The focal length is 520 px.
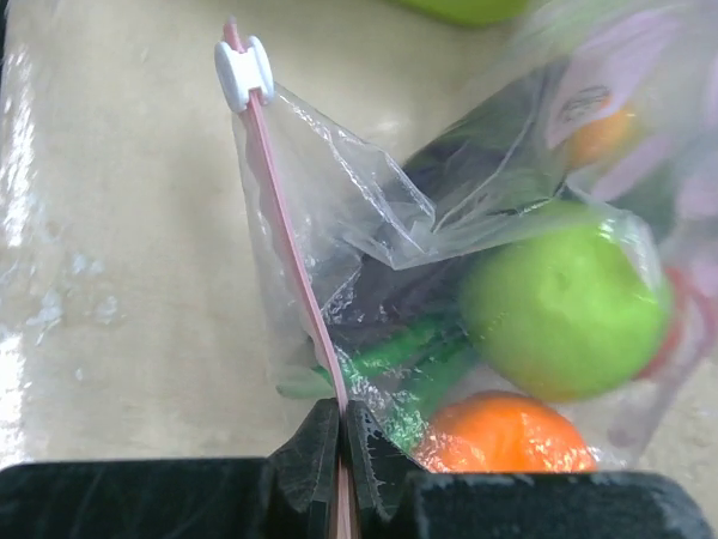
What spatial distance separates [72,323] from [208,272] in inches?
2.60

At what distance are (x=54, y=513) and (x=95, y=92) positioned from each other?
273 millimetres

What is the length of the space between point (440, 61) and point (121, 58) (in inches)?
7.18

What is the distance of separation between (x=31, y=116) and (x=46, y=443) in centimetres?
15.3

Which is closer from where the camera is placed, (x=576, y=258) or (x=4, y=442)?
(x=576, y=258)

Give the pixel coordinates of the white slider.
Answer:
[244, 70]

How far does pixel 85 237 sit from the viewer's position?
9.63 inches

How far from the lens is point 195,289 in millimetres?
256

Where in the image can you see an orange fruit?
[499,436]

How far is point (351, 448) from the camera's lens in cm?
10.1

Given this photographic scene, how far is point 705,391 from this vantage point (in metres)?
0.345

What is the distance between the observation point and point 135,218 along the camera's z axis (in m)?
0.253

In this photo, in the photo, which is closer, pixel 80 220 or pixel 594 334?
pixel 594 334

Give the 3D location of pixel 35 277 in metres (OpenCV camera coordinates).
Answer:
(-0.149, 0.004, 0.235)

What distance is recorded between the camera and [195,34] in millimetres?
277

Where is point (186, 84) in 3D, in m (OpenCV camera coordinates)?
(-0.091, -0.097, 0.272)

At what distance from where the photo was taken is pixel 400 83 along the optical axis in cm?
31.1

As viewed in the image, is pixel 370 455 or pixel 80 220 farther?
pixel 80 220

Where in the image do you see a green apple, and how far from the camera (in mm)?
[564,308], 192 mm

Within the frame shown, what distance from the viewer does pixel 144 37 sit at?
26.9 cm
